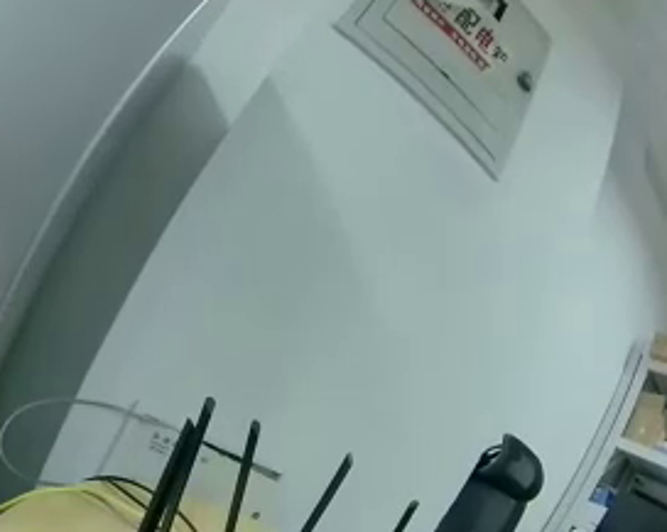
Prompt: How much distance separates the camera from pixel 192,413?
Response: Roughly 567 mm from the viewpoint.

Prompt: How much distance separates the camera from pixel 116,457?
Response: Roughly 500 mm from the viewpoint.

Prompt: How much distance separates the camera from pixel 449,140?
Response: Roughly 833 mm from the viewpoint.

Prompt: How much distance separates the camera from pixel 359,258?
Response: Roughly 721 mm from the viewpoint.

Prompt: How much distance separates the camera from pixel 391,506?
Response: Roughly 746 mm from the viewpoint.

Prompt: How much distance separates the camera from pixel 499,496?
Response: Roughly 1050 mm from the viewpoint.

